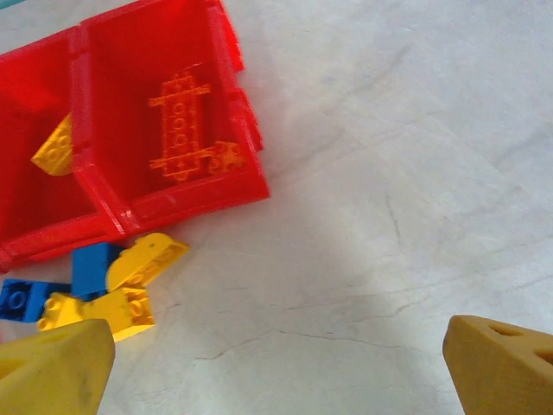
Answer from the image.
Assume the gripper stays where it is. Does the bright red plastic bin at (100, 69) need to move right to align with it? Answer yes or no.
Yes

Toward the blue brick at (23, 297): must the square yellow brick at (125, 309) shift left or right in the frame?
Left

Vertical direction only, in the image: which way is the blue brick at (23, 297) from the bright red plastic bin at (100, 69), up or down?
Down

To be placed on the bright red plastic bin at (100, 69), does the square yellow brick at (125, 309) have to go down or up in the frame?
Up

